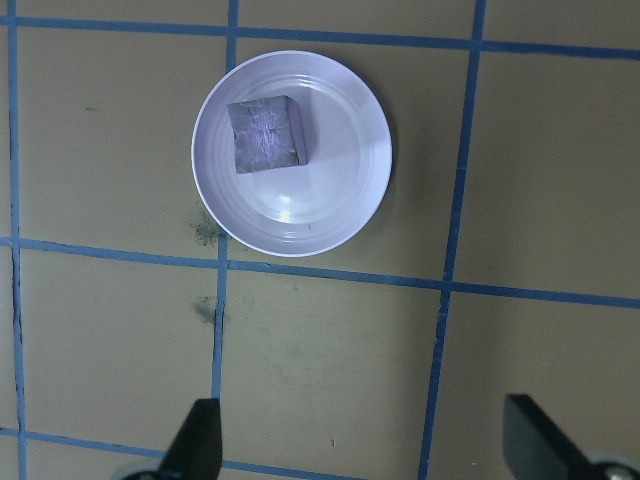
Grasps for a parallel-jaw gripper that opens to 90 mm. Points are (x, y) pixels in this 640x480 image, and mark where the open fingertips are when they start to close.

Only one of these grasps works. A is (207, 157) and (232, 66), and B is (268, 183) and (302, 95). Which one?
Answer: B

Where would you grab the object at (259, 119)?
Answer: [[231, 141], [311, 132]]

